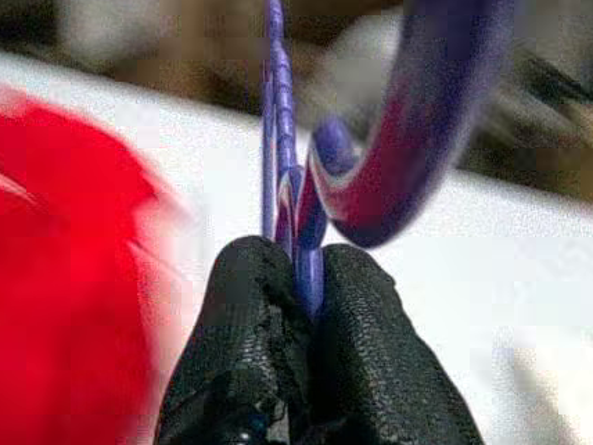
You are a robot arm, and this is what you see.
How distant is the surface at (215,320) from the surface at (151,308)? Say it as you would aloud.
Twenty-six centimetres.
Tell me the distance between the camera and the surface at (437,158). Say it as you would aloud.
Six centimetres.
The surface at (390,319) is it farther from camera than the surface at (151,308)? (Y/N)
N.
How far away does the surface at (97,266) sit from the point where this was shot? Say it as you would aloud.
Thirty-two centimetres.
